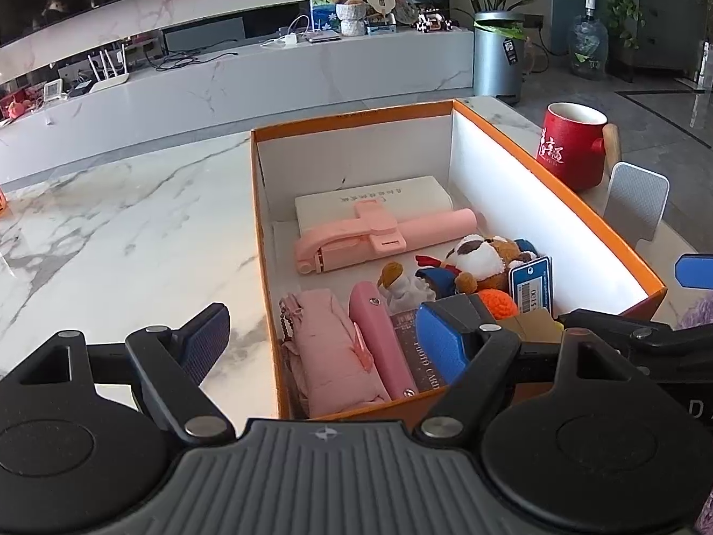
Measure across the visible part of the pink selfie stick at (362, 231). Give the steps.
True size ≈ 14.7 cm
Endpoints: (294, 248), (443, 212)
Size in the image = sqrt((443 - 294)^2 + (248 - 212)^2) = 153 px
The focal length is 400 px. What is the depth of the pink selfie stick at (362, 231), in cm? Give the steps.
Distance = focal length * true size / size in the image = 400 * 14.7 / 153 = 38.4 cm
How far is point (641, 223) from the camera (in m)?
0.301
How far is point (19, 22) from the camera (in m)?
1.403
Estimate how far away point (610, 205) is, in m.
0.319
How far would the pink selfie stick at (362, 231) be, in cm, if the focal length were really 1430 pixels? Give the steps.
Distance = focal length * true size / size in the image = 1430 * 14.7 / 153 = 137.4 cm
